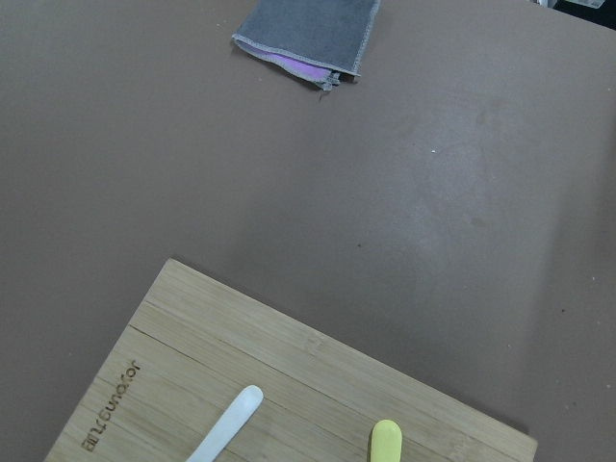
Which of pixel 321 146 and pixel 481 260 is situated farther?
pixel 321 146

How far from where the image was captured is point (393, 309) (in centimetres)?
38.5

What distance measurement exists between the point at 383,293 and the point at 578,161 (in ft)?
0.780

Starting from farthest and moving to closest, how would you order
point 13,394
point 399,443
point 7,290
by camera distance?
1. point 7,290
2. point 13,394
3. point 399,443

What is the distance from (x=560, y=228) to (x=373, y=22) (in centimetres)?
28.6

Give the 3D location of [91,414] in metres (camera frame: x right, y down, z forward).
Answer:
(-0.166, 0.141, 0.339)

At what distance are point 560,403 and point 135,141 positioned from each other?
1.458ft

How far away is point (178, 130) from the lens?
438 millimetres

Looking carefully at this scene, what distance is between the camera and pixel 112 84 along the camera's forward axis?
17.88 inches

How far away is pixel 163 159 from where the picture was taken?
1.405 feet

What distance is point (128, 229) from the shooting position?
40.5cm

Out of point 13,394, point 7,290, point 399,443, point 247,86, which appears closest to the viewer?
point 399,443

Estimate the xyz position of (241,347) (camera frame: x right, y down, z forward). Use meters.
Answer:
(-0.054, 0.095, 0.356)

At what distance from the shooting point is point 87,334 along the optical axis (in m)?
0.374

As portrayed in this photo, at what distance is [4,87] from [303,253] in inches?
13.85

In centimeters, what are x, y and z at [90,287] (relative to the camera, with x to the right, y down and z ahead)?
(-19.0, 5.0, 38.7)

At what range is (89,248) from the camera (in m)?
0.398

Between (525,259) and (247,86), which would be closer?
(525,259)

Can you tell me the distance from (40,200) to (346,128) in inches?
11.71

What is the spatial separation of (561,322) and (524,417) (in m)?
0.088

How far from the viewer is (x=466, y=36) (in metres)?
0.481

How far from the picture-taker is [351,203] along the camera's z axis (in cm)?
41.7

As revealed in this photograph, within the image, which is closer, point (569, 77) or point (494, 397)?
point (494, 397)
